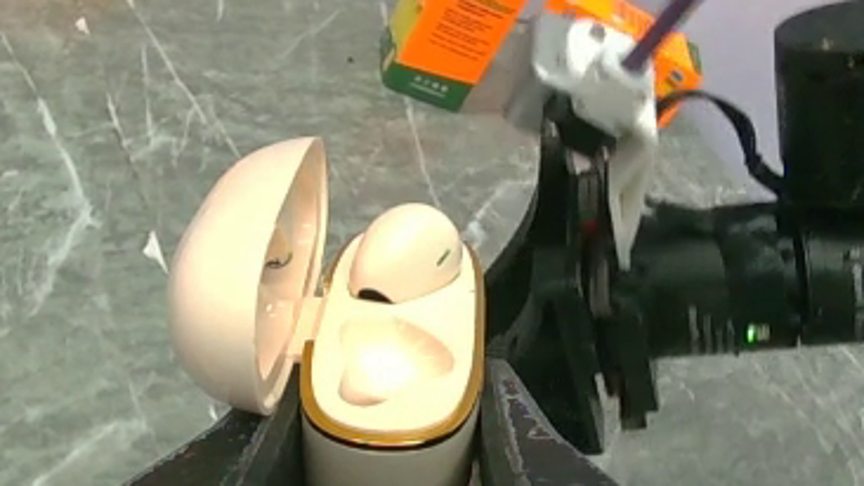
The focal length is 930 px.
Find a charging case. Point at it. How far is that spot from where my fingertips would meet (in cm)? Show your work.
Where the fingertips would meet: pixel (404, 375), depth: about 14.9 cm
Charging case: pixel (258, 317), depth: about 11.4 cm
Forward = object depth - fingertip depth = 11.4 - 14.9 = -3.5 cm
Right of the fingertips: about -1.7 cm
Down from the fingertips: about -1.1 cm
Distance = sqrt(forward^2 + right^2 + down^2) = sqrt((-3.5)^2 + (-1.7)^2 + (-1.1)^2) = 4.0 cm
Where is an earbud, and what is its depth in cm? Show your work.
Location: (409, 253)
Edges: (357, 252), (461, 252)
Size in pixels = 461 - 357 = 104 px
Real size: about 1.5 cm
Depth = focal length * real size / size in pixels = 930 * 1.5 / 104 = 13.4 cm
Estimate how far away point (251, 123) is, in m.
0.614
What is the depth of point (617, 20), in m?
0.835
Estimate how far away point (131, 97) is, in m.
0.577
